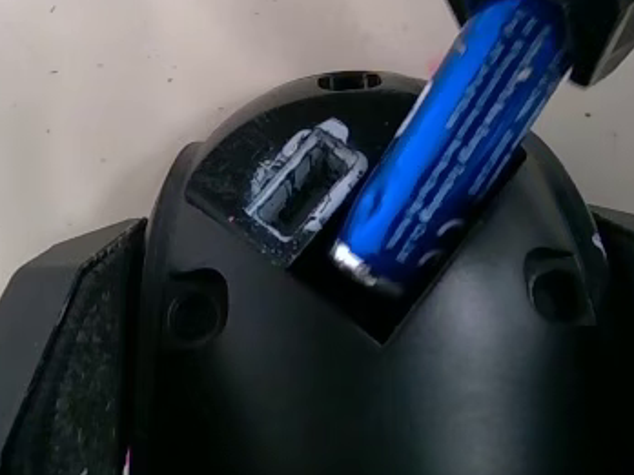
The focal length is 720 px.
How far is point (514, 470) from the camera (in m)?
0.075
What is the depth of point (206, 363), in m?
0.074
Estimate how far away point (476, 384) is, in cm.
7.7
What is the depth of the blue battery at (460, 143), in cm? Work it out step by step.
True size ≈ 1.3 cm
Opposite edges: (413, 113), (503, 171)
Size in the image = √((503 - 413)² + (171 - 113)²) = 107 px
Depth = focal length · true size / size in the image = 720 · 1.3 / 107 = 8.7 cm
